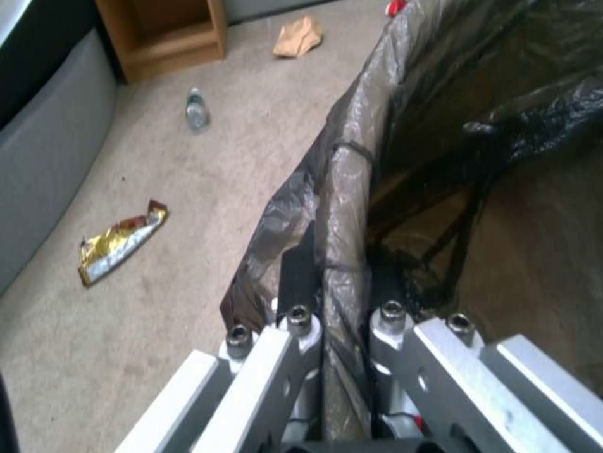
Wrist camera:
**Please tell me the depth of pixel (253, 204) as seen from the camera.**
28.0 inches

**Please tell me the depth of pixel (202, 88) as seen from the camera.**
44.6 inches

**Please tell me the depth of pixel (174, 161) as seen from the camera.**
34.1 inches

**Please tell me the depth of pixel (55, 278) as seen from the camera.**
25.6 inches

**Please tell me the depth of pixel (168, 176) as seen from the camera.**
32.4 inches

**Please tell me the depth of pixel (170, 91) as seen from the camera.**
45.3 inches

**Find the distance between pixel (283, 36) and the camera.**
48.0 inches

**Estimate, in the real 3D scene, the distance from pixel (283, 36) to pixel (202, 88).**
13.7 inches

